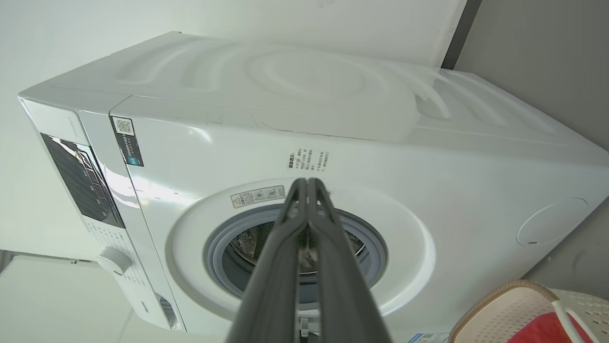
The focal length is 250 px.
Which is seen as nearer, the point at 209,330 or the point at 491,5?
the point at 209,330

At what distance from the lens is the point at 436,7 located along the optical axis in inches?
28.61

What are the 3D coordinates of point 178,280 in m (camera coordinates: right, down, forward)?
(-0.250, 0.218, 0.498)

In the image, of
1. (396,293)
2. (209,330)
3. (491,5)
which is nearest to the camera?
(396,293)

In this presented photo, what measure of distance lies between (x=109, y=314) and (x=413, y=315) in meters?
1.26

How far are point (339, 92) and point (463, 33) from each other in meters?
0.62

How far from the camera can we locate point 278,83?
1.402 ft

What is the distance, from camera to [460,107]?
0.47 meters

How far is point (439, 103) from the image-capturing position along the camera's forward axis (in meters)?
0.47

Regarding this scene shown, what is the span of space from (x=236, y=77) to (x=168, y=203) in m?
0.23

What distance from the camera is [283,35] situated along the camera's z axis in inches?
30.37

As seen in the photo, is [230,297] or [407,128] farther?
[230,297]

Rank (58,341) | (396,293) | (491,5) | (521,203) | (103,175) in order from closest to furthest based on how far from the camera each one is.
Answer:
(103,175) < (521,203) < (396,293) < (491,5) < (58,341)

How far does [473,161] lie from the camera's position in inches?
12.64

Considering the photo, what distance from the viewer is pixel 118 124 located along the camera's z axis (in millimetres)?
285

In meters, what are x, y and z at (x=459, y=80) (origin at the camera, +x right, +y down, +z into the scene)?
(0.418, -0.246, 0.673)

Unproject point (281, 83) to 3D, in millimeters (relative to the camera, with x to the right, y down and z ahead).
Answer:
(-39, -149, 429)

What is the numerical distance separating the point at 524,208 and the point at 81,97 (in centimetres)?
62.8

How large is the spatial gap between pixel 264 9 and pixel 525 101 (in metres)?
0.72

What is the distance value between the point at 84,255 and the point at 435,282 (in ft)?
5.29

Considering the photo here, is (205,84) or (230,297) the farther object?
(230,297)

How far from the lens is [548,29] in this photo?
51.6 cm

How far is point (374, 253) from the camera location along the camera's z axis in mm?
462
